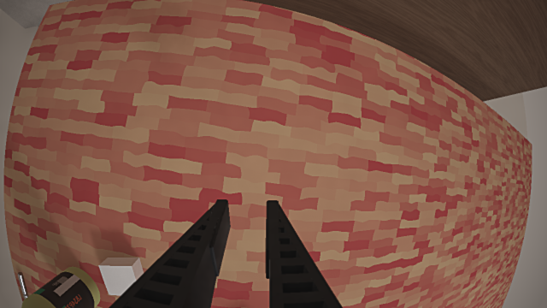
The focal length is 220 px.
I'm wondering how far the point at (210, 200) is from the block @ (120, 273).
~11.2 centimeters

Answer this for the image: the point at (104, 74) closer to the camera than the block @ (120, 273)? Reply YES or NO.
NO

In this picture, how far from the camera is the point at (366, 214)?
~22.2 centimeters

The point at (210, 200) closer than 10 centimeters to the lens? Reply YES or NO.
NO

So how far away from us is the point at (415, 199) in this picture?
~24.1 centimeters

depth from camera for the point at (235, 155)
~19.5 centimeters

